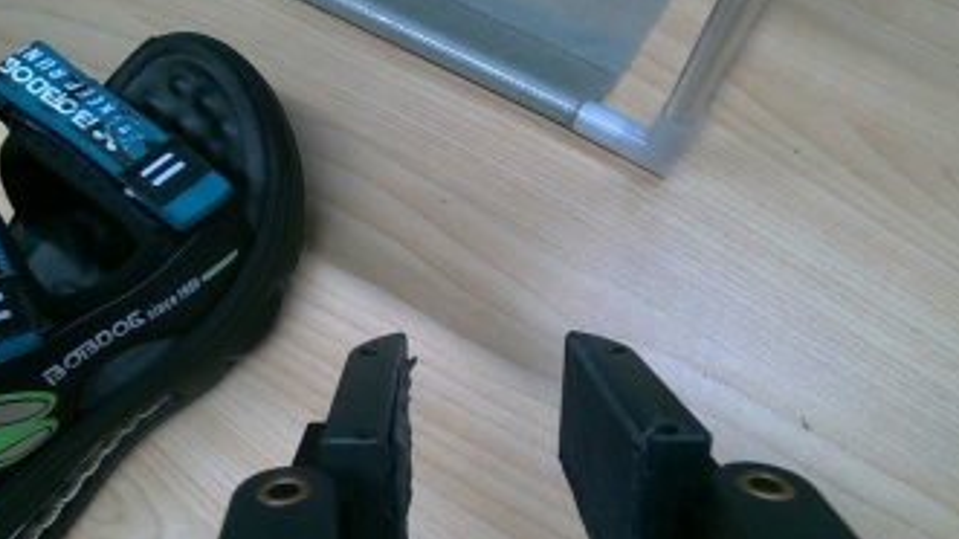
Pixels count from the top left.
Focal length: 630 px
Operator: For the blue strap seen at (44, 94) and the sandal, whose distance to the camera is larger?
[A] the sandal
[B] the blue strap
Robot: B
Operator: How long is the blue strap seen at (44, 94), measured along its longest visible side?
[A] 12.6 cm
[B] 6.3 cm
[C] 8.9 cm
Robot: B
